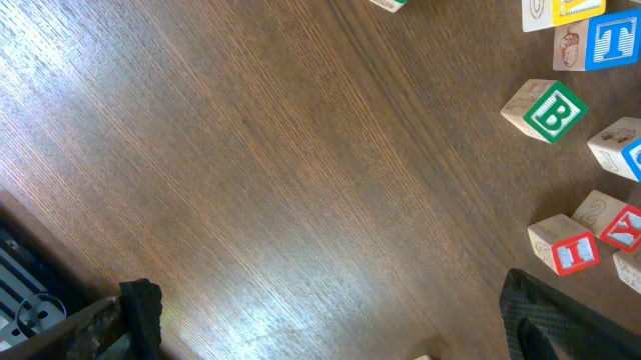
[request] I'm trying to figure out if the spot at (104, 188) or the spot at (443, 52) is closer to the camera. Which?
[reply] spot at (443, 52)
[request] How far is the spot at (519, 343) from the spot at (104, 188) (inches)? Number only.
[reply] 11.9
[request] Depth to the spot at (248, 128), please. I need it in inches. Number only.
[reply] 9.9
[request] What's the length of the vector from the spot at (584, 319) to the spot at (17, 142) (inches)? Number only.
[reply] 14.3
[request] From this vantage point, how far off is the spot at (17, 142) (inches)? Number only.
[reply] 10.3
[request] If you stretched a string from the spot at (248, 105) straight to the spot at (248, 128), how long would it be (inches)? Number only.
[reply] 0.7
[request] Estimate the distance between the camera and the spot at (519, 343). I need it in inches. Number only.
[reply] 3.1
